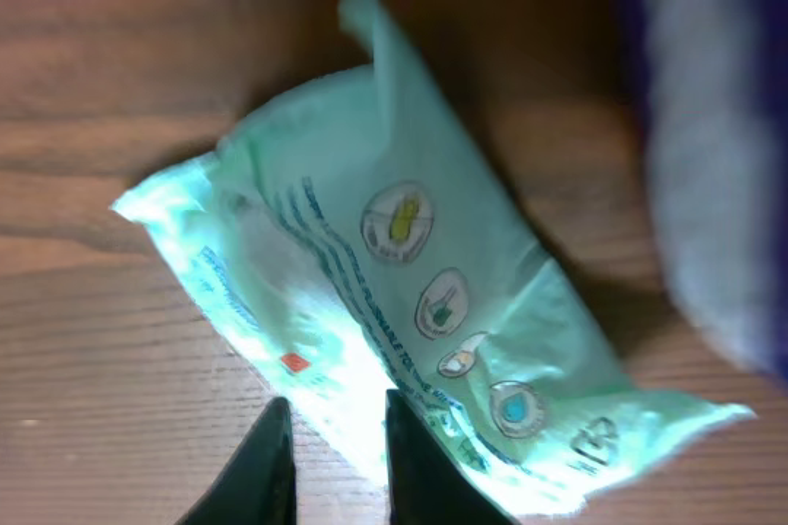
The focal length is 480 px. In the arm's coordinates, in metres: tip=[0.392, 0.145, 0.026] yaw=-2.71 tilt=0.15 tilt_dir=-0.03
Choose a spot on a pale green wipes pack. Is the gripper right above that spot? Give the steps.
Pale green wipes pack: at (418, 279)
Spot straight below the gripper: (341, 347)
Error right in the image ≈ 0.017 m
Error up in the image ≈ 0.027 m
Image right, in the arm's axes = (cos(yaw), sin(yaw)) = (cos(-2.71), sin(-2.71)) = (-0.908, -0.418)
Image up, in the arm's axes = (-sin(yaw), cos(yaw)) = (0.418, -0.908)
Move = error right × image right + error up × image up = 0.017 × (-0.908, -0.418) + 0.027 × (0.418, -0.908) = (-0.004, -0.032) m
Target = tip + move = (0.392, 0.145) + (-0.004, -0.032) = (0.388, 0.113) m
Length of the move = √((-0.004)² + (-0.032)²) = 0.032 m
Lined up (within 0.02 m)? 0.032 ≥ 0.02, so no
